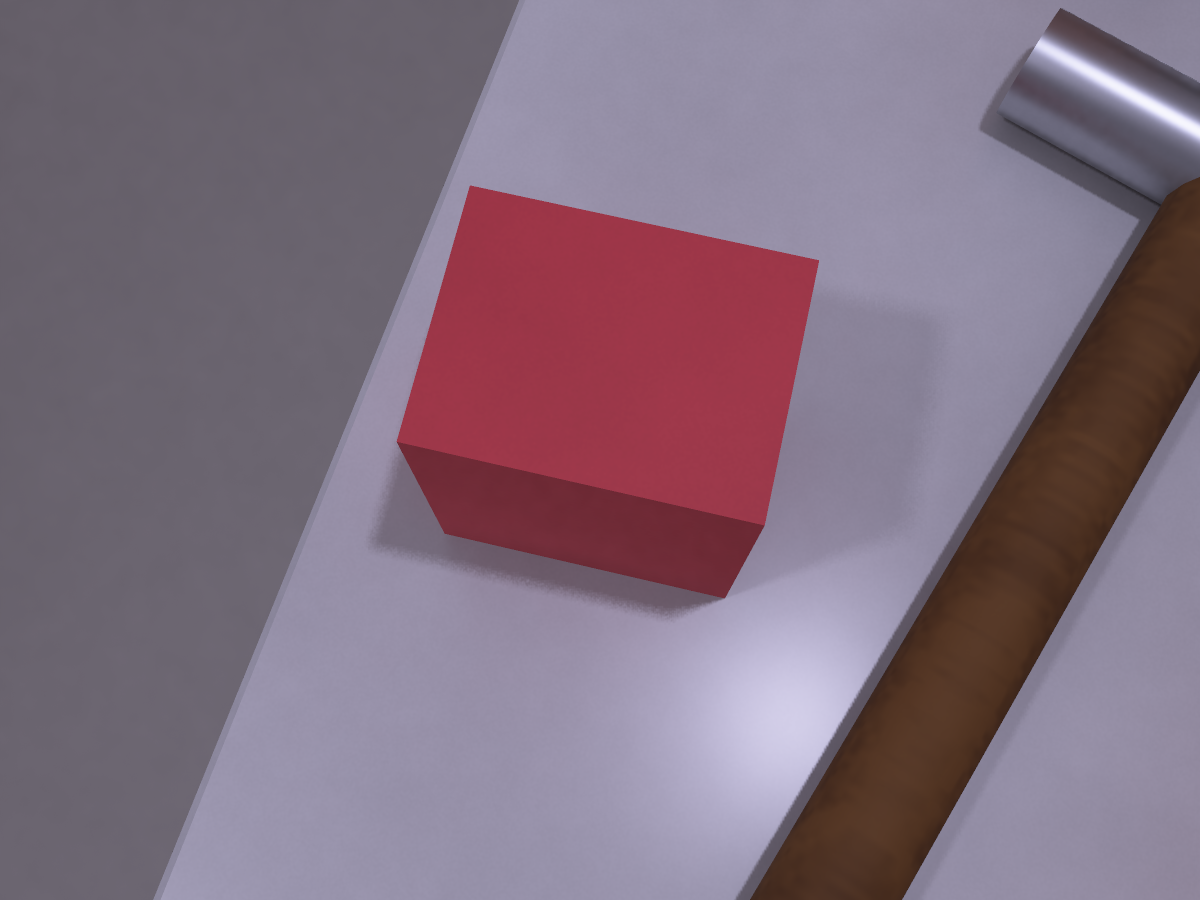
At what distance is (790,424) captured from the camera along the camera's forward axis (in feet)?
0.998

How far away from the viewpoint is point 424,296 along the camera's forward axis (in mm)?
312

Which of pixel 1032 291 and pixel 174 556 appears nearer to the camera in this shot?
pixel 1032 291

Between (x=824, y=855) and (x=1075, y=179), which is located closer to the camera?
(x=824, y=855)

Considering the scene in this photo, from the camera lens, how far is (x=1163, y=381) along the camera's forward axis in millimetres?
281

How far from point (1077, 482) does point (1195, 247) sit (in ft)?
0.197

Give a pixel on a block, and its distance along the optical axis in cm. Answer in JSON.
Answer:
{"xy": [606, 390], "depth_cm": 22.9}

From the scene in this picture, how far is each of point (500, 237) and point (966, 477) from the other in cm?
12.6

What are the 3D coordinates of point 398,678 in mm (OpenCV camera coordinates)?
(-43, 49, 289)

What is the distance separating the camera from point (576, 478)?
22.5 centimetres

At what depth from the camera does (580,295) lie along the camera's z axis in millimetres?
234

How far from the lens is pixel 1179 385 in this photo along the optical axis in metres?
0.283

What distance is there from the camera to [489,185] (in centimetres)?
32.0

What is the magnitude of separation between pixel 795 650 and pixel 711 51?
147mm

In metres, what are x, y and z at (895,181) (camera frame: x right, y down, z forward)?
(0.070, -0.064, 0.320)

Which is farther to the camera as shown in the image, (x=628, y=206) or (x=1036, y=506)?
(x=628, y=206)

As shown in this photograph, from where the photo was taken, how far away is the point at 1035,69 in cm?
30.2

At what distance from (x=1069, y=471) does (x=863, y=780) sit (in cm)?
7.6
